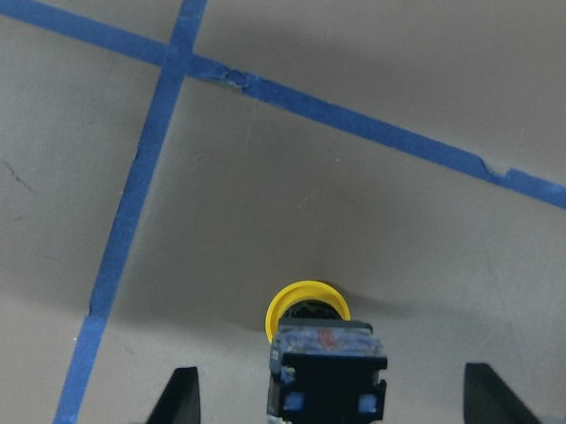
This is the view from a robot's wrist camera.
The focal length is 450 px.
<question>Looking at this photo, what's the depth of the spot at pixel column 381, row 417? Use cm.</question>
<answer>Approximately 13.4 cm.</answer>
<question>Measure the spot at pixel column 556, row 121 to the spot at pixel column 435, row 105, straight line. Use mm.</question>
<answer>Approximately 59 mm.</answer>
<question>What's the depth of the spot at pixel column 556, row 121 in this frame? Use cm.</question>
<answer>Approximately 20.5 cm.</answer>
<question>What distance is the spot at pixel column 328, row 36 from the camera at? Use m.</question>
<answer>Approximately 0.197 m.</answer>
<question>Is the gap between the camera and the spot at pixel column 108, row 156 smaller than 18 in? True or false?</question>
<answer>True.</answer>
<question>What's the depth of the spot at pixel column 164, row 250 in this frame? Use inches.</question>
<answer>Approximately 7.9 in.</answer>
